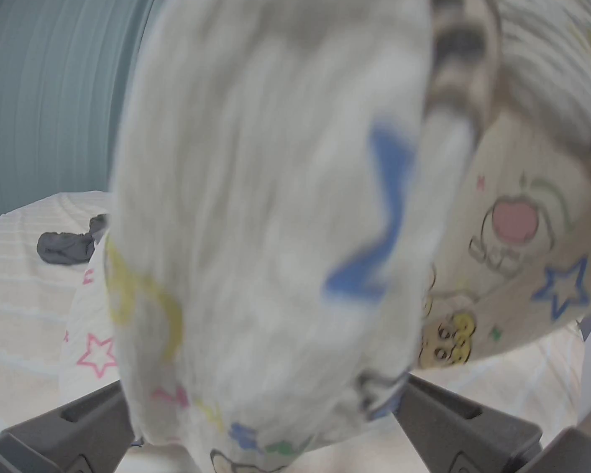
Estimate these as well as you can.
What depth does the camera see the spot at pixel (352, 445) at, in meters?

It's 0.121m away.

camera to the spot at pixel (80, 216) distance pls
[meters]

Maybe 0.488m.

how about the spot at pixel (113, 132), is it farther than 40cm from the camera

Yes.

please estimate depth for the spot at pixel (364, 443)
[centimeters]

Looks like 12.3cm.

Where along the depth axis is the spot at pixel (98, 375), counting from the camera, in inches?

About 4.6in from the camera.

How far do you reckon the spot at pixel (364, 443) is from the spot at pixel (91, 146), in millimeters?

About 1775mm apart.

